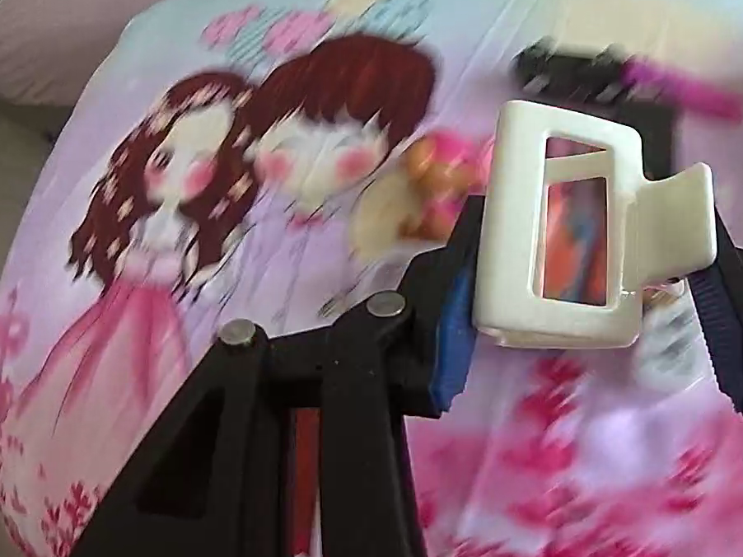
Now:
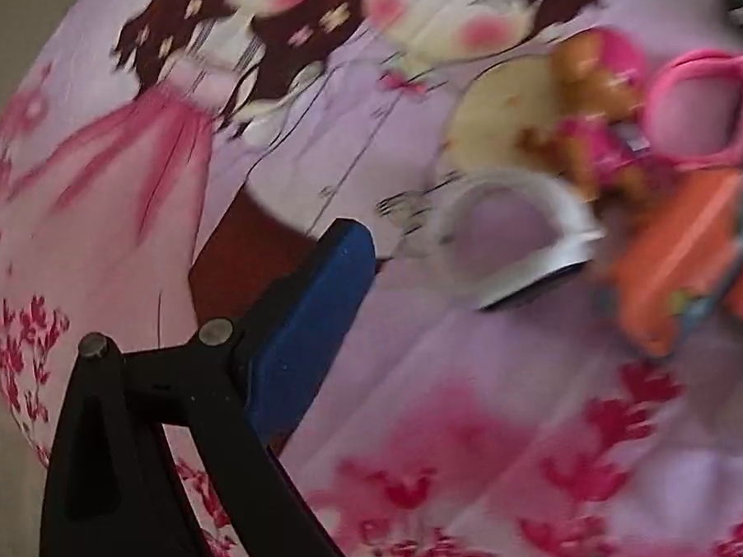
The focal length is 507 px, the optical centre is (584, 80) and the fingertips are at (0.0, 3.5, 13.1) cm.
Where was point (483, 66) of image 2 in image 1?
[361, 187]
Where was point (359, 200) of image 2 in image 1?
[304, 314]
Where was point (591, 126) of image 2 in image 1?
[443, 205]
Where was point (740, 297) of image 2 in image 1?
[602, 287]
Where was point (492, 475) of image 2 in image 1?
[471, 479]
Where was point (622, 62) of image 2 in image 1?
[451, 152]
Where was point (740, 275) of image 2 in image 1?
[591, 271]
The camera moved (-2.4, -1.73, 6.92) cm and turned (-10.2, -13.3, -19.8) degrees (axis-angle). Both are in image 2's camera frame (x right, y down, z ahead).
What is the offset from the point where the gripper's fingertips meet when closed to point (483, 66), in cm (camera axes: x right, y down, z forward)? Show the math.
Same point in image 1: (361, 187)
Lens distortion: too large to triangulate
Depth ≈ 23.0 cm
Right of the camera = (x - centre x) · depth / focal length = (483 - 584) · 23.0 / 507 = -4.6 cm
Down from the camera = (y - centre y) · depth / focal length = (66 - 80) · 23.0 / 507 = -0.6 cm
Offset = (right, down, depth) - fingertips = (-4.6, -0.6, 23.0) - (0.0, 3.5, 13.1) = (-4.6, -4.1, 9.9) cm
Would closing now pinch that exact spot? no
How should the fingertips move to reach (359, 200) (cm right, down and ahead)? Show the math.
Same point in image 1: (304, 314)
Lens distortion: too large to triangulate
Depth ≈ 19.2 cm
Right of the camera ≈ -9.3 cm
Down from the camera ≈ 5.0 cm
Offset = (right, down, depth) - fingertips = (-9.3, 5.0, 19.2) - (0.0, 3.5, 13.1) = (-9.3, 1.5, 6.1) cm
Would closing now pinch that exact spot? no
